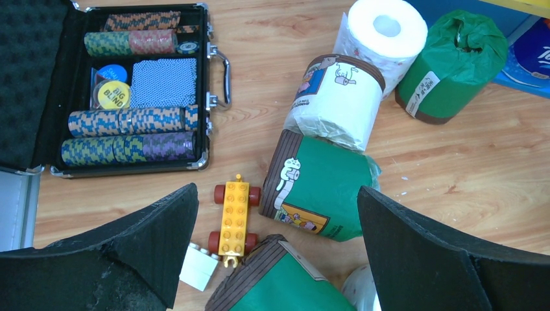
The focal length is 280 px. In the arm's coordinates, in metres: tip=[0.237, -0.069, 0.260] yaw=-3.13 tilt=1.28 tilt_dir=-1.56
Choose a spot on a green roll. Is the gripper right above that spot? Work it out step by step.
Green roll: at (461, 59)
Spot straight below the gripper: (275, 233)
Gap right in the image ≈ 0.233 m
Gap up in the image ≈ 0.210 m
Image right, in the arm's axes = (cos(yaw), sin(yaw)) = (cos(-3.13), sin(-3.13)) = (-1.000, -0.012)
Image up, in the arm's axes = (-sin(yaw), cos(yaw)) = (0.012, -1.000)
Move = gap right × image right + gap up × image up = 0.233 × (-1.000, -0.012) + 0.210 × (0.012, -1.000) = (-0.230, -0.213) m
New position = tip + move = (0.237, -0.069) + (-0.230, -0.213) = (0.007, -0.282) m
Length of the move = √((-0.230)² + (-0.213)²) = 0.313 m
Lined up (within 0.02 m)? 0.313 ≥ 0.02, so no
